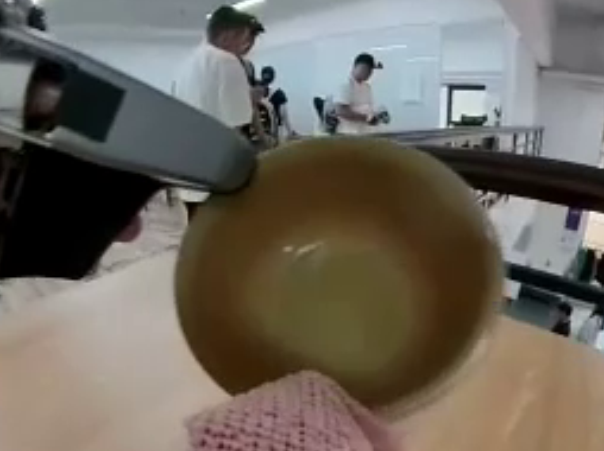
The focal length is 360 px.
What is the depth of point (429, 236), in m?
0.142
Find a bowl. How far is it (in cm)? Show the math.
Position in the image: (350, 264)
Edges: (181, 251), (499, 288)
Apparent span = √((499 − 181)² + (288 − 251)²) = 320 px
Actual span ≈ 12.8 cm
Distance from the camera = focal length × actual span ÷ apparent span = 360 × 12.8 ÷ 320 = 14.4 cm
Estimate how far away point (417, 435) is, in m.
0.378
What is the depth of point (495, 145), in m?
2.979
